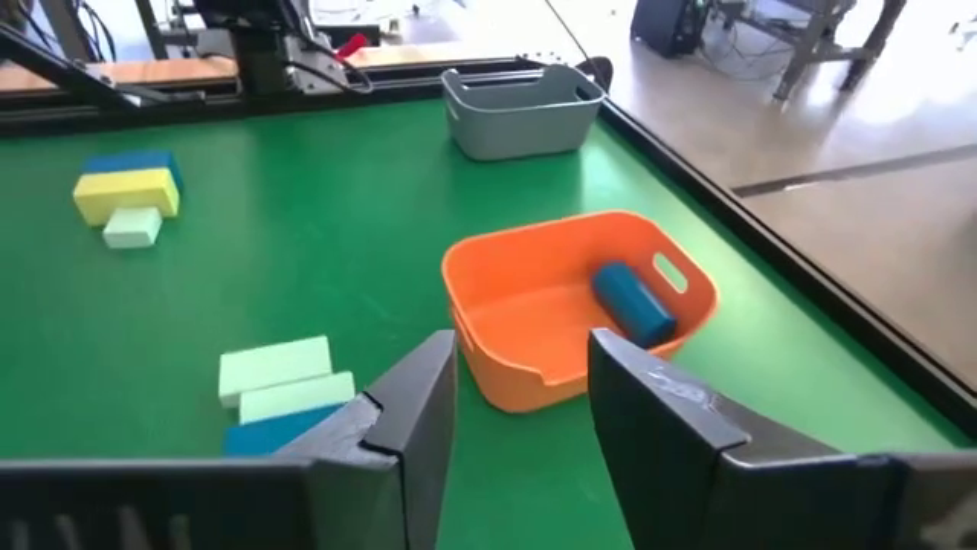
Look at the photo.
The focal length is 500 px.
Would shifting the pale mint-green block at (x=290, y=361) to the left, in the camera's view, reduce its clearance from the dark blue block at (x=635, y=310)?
no

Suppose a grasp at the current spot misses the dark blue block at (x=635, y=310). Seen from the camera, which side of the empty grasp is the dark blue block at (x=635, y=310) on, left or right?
right

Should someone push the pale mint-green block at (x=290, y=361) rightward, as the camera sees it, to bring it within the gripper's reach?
yes

